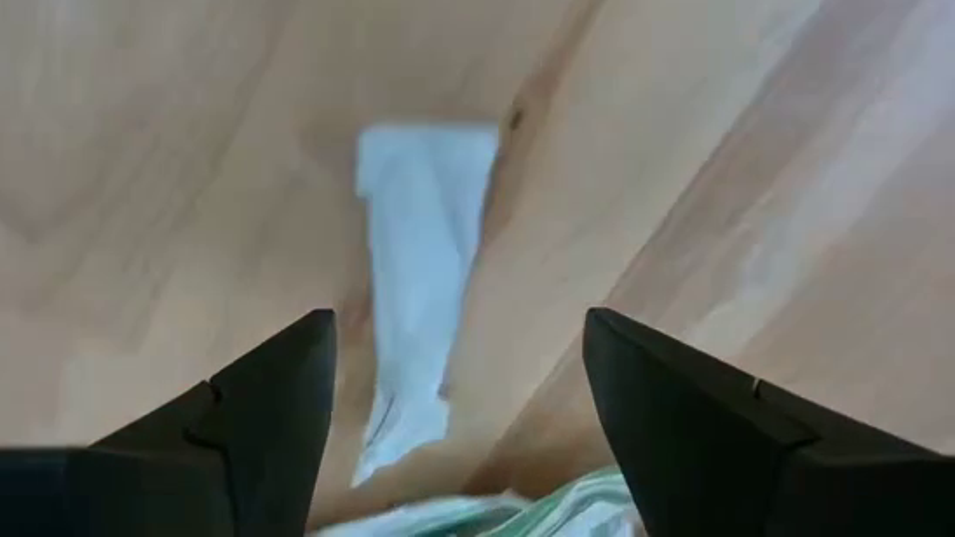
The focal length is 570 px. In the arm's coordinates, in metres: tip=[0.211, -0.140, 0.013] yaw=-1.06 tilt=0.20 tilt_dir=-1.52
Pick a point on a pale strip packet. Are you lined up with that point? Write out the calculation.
Pale strip packet: pixel (415, 286)
Spot straight below the gripper: (439, 287)
Offset right in the image ≈ -0.005 m
Offset up in the image ≈ 0.001 m
Image right, in the arm's axes = (cos(yaw), sin(yaw)) = (cos(-1.06), sin(-1.06)) = (0.489, -0.872)
Image up, in the arm's axes = (-sin(yaw), cos(yaw)) = (0.872, 0.489)
Move = offset right × image right + offset up × image up = -0.005 × (0.489, -0.872) + 0.001 × (0.872, 0.489) = (-0.002, 0.005) m
New position = tip + move = (0.211, -0.140) + (-0.002, 0.005) = (0.209, -0.135) m
Distance to move = √((-0.002)² + 0.005²) = 0.005 m
Lined up (within 0.02 m)? 0.005 < 0.02, so yes
